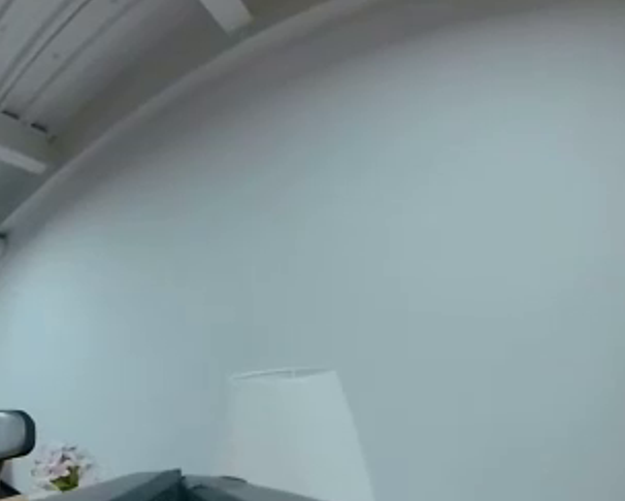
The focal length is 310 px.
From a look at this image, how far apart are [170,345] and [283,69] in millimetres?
1394

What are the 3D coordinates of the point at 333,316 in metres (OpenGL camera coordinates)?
(0.079, -0.230, -1.148)

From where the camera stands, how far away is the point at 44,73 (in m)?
1.371

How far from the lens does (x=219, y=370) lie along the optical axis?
1194 millimetres

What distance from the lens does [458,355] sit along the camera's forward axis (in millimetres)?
1021

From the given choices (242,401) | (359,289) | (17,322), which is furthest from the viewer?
(17,322)

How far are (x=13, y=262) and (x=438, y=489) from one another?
3.229 m

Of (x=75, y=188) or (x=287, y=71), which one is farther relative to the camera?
(x=75, y=188)

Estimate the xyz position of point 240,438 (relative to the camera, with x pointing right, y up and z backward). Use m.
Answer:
(-0.062, -0.192, -0.282)

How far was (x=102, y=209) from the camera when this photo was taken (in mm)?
1610

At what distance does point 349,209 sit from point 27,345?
2392 mm

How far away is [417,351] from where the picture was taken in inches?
41.44

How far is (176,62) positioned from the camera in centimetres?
149.9

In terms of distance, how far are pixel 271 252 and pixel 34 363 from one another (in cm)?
198.5

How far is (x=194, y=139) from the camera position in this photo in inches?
59.11

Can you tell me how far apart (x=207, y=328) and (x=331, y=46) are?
137.2cm

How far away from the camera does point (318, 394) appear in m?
0.323

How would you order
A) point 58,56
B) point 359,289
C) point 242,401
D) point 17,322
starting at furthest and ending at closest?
point 17,322 → point 58,56 → point 359,289 → point 242,401

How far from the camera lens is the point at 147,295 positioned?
137.4 cm

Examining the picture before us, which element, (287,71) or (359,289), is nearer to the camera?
(359,289)

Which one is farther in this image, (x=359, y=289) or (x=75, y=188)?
(x=75, y=188)

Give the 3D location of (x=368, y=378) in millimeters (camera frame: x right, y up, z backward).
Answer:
(209, -422, -1066)

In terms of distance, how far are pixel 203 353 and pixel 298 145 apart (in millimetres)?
963
